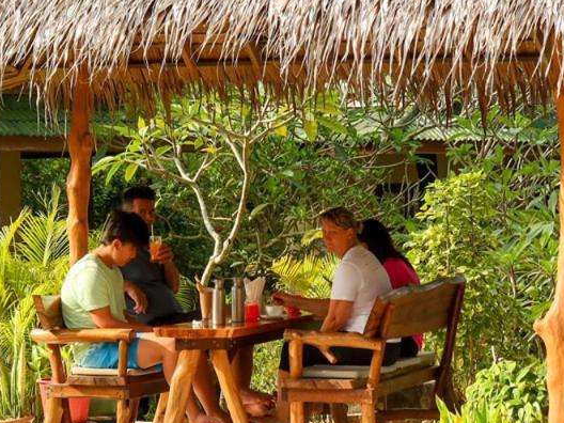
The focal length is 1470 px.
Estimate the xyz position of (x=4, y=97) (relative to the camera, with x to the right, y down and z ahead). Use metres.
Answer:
(-2.58, -1.06, 13.82)

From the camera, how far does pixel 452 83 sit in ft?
27.8

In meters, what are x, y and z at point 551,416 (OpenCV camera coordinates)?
(1.23, 0.93, 6.73)

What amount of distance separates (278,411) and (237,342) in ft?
2.54

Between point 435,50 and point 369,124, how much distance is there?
658 cm

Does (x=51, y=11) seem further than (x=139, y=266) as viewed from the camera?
No

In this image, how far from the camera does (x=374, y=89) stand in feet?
26.7

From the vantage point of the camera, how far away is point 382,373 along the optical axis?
759 cm

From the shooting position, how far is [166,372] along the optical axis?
8.09 metres

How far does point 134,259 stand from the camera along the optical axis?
8.68 metres

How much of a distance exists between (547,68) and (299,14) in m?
1.17

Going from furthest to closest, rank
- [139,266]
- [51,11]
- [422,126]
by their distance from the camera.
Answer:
1. [422,126]
2. [139,266]
3. [51,11]

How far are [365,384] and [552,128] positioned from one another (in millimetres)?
5742

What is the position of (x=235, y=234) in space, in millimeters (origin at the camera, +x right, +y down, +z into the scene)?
(-366, 181, 11664)

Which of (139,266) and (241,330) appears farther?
(139,266)

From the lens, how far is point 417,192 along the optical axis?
1291 centimetres

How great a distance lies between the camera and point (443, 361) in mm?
8200

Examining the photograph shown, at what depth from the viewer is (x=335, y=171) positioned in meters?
12.7

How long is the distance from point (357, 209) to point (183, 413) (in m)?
5.04

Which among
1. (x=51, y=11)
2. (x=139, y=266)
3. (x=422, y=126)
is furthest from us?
(x=422, y=126)

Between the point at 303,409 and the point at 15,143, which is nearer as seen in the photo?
the point at 303,409

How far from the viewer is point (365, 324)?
7521mm

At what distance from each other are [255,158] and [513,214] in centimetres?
335
